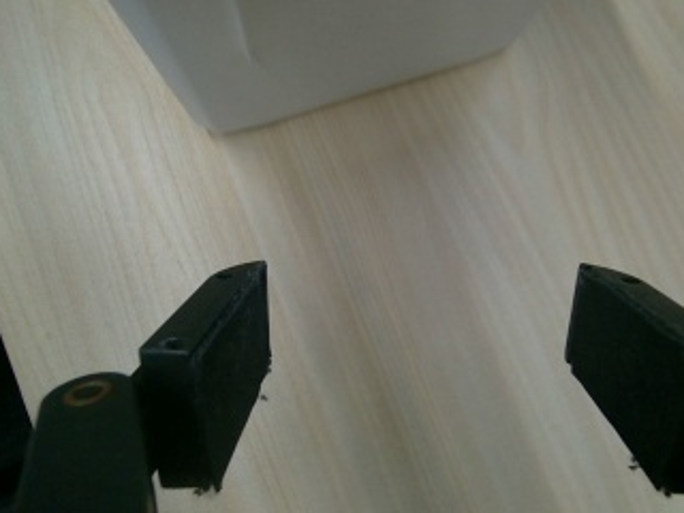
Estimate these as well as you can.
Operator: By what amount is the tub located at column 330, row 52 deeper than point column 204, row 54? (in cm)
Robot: 2.6
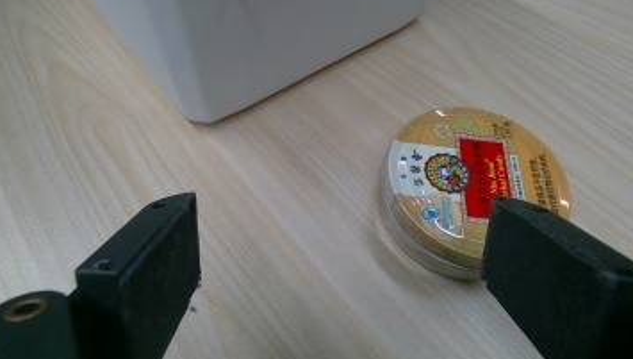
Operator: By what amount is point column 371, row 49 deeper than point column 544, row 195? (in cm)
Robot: 7.6
